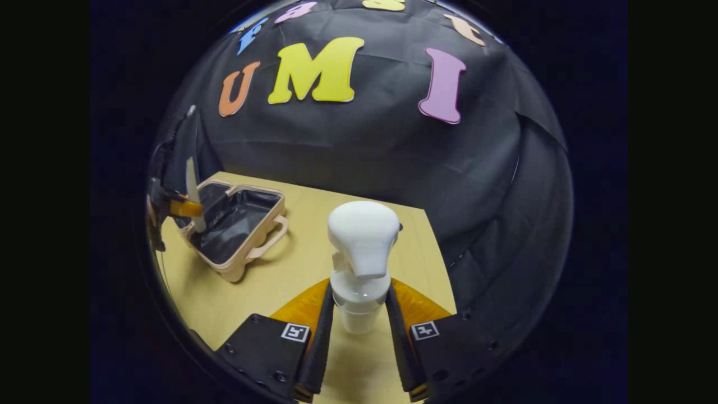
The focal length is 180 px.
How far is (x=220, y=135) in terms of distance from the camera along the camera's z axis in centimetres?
65.4

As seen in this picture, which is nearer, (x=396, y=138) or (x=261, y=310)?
(x=261, y=310)

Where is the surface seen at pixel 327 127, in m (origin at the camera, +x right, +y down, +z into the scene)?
(-0.108, -0.384, 0.601)

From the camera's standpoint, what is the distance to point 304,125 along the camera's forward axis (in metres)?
0.604

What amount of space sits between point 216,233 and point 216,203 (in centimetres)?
10.7

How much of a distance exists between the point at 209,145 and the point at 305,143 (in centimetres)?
63.7

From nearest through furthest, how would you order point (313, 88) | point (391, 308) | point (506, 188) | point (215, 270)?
point (391, 308)
point (215, 270)
point (313, 88)
point (506, 188)

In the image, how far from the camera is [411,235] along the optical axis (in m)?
0.585

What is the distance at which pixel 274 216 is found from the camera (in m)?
0.469

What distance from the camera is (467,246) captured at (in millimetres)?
888

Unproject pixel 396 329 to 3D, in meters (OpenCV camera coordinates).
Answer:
(0.022, 0.067, 0.080)

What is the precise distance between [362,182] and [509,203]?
0.703 metres

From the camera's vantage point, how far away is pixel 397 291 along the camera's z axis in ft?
0.388

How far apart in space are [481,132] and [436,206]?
42.2 centimetres

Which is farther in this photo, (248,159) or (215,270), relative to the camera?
(248,159)

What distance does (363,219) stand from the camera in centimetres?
9.6

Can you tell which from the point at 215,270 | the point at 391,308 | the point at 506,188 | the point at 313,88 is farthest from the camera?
the point at 506,188

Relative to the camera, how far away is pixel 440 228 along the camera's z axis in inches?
32.81

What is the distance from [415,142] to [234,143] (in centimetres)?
82.4

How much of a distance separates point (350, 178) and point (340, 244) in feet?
2.181

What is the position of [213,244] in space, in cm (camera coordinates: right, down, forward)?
(-38.0, 7.9, 37.3)

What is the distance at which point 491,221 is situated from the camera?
754mm

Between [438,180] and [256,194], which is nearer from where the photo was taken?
[256,194]
